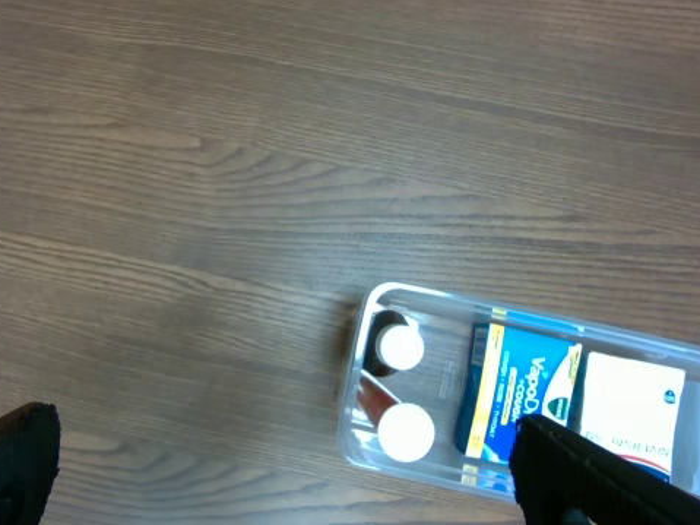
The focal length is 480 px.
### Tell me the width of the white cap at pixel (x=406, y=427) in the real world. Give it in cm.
approx. 3.4 centimetres

